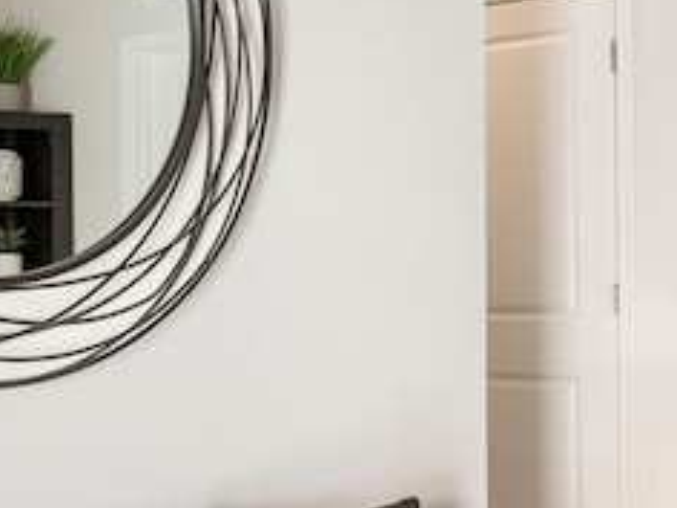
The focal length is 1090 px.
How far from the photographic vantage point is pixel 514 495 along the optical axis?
3.53m

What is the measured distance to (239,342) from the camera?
5.52 ft

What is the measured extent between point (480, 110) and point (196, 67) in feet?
2.51

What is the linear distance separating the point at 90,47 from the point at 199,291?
373 millimetres

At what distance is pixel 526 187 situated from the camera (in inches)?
138

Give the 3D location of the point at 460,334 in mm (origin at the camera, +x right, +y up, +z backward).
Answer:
(242, -157, -2115)

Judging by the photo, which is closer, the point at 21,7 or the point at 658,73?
the point at 21,7

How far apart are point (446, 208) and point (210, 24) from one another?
25.5 inches

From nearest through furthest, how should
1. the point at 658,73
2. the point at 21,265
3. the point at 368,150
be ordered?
the point at 21,265 → the point at 368,150 → the point at 658,73

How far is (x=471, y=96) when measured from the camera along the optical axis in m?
2.17

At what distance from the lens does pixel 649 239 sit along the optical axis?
3.20 m

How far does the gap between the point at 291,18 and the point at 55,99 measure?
48 cm

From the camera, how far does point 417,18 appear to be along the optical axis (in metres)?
2.04

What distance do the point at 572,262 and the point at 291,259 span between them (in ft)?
6.00

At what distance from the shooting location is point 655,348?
319 centimetres

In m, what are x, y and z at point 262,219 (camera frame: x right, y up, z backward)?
(-0.11, 0.05, -1.73)

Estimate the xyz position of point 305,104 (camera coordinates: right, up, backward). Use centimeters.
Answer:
(-5, 24, -182)

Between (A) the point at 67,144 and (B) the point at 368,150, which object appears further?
(B) the point at 368,150

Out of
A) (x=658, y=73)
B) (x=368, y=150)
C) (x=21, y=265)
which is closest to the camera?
(x=21, y=265)

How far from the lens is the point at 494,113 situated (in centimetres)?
356

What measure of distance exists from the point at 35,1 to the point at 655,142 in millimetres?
2200

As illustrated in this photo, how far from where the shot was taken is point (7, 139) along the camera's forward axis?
4.62 feet

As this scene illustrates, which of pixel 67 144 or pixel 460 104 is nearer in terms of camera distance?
pixel 67 144
